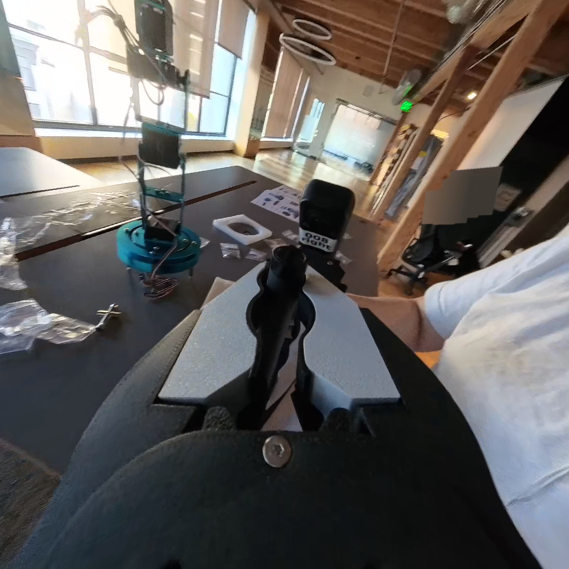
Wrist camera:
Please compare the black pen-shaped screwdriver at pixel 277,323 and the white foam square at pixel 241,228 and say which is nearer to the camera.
The black pen-shaped screwdriver
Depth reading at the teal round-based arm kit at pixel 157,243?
14.6 inches
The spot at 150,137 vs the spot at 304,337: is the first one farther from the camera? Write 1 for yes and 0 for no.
1
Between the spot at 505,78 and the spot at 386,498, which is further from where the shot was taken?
The spot at 505,78
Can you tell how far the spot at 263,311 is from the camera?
4.6 inches
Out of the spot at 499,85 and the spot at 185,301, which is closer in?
The spot at 185,301
